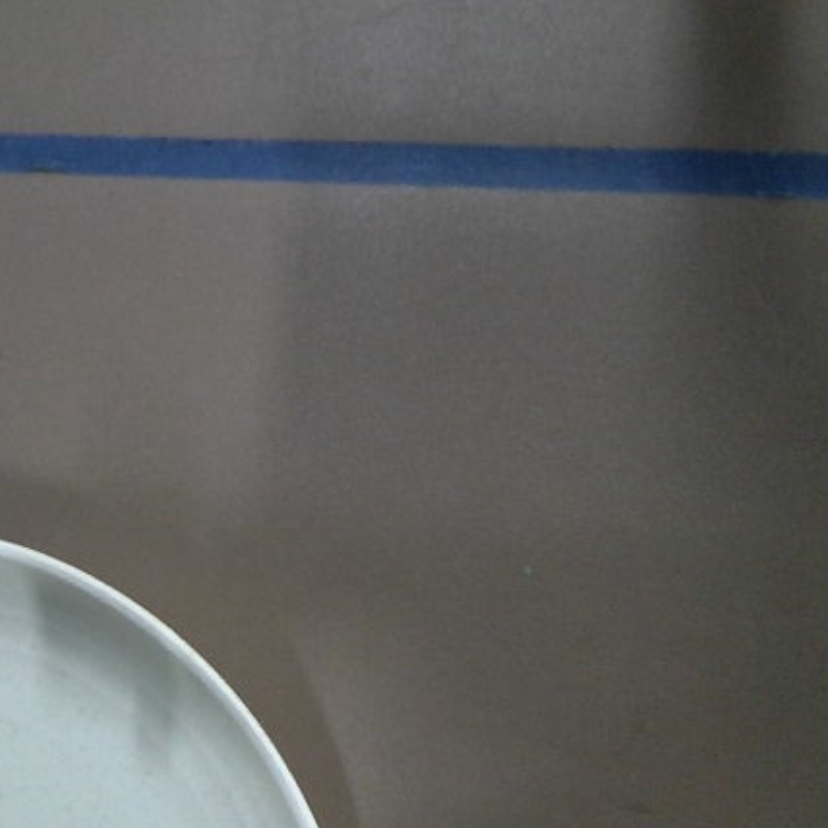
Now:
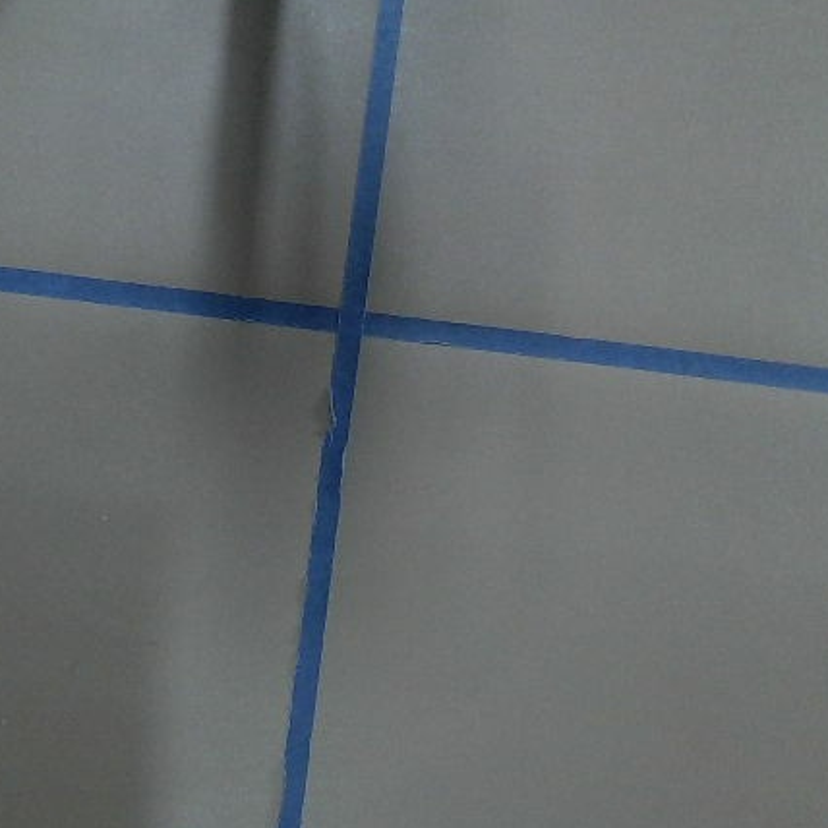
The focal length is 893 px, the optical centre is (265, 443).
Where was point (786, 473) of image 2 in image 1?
out of view
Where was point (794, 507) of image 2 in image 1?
out of view
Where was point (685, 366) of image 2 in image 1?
out of view
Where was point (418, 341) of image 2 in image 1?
out of view
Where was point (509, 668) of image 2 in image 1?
out of view
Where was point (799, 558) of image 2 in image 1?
out of view
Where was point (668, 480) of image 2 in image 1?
out of view
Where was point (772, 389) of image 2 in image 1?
out of view
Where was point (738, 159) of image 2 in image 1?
out of view
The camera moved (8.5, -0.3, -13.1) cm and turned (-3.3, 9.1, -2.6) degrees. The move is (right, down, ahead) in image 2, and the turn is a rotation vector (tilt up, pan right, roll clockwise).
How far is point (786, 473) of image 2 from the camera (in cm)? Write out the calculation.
Match in image 1: out of view, so can't triangulate
Depth ≈ 35.9 cm
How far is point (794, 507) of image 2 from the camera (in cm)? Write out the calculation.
Match in image 1: out of view, so can't triangulate
Depth ≈ 35.9 cm
